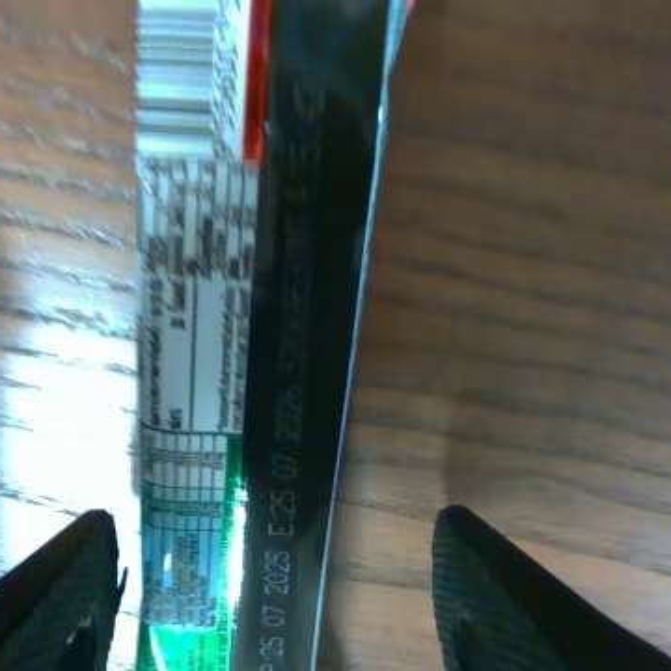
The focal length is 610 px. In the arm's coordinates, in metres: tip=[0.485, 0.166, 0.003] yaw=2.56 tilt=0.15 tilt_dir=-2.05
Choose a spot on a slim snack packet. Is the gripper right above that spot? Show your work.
Slim snack packet: pixel (207, 317)
Going straight down, the gripper lands at: (265, 554)
Gap right in the image ≈ -0.007 m
Gap up in the image ≈ 0.041 m
Image right, in the arm's axes = (cos(yaw), sin(yaw)) = (cos(2.56), sin(2.56)) = (-0.836, 0.549)
Image up, in the arm's axes = (-sin(yaw), cos(yaw)) = (-0.549, -0.836)
Move = gap right × image right + gap up × image up = -0.007 × (-0.836, 0.549) + 0.041 × (-0.549, -0.836) = (-0.017, -0.038) m
New position = tip + move = (0.485, 0.166) + (-0.017, -0.038) = (0.468, 0.128) m
Distance to move = √((-0.017)² + (-0.038)²) = 0.042 m
Lined up (within 0.02 m)? 0.042 ≥ 0.02, so no
